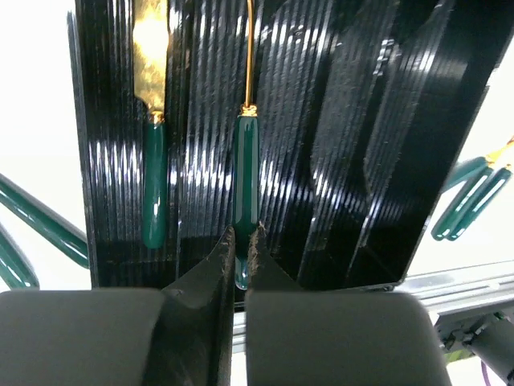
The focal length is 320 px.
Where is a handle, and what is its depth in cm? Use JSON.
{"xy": [499, 180], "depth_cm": 28.7}
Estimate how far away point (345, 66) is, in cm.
19.5
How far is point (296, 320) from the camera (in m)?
0.031
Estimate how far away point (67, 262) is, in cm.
20.5
